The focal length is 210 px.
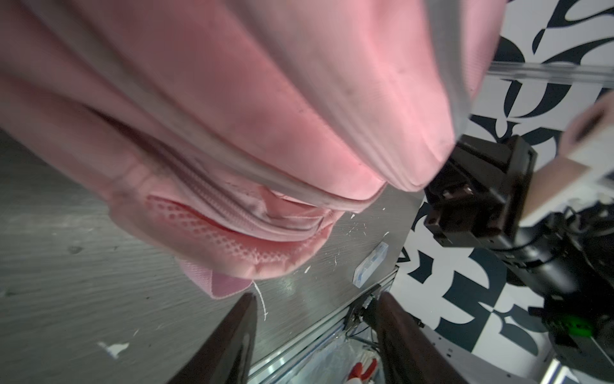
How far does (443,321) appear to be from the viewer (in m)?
0.732

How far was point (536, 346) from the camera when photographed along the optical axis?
0.601m

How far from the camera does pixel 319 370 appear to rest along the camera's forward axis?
0.483 metres

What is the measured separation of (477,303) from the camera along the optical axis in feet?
2.251

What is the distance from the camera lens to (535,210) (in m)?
0.161

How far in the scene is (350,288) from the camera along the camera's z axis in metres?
0.460

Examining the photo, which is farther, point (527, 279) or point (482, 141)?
point (527, 279)

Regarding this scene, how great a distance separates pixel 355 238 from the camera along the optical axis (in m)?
0.384

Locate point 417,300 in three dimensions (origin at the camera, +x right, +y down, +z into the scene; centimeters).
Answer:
(37.8, 40.1, 78.4)

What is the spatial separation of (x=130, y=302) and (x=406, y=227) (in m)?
0.707

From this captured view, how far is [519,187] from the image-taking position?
171 millimetres

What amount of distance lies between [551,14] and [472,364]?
74.7cm

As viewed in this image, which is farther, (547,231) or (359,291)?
(359,291)

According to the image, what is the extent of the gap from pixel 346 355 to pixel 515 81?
0.979 meters

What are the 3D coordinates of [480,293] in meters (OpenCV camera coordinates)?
(0.530, 0.329, 0.683)

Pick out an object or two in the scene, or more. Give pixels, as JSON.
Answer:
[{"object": "clear plastic case", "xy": [370, 264]}, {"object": "bag", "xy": [265, 99]}]

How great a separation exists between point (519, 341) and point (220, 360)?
3.022ft

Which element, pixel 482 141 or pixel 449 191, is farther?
pixel 449 191
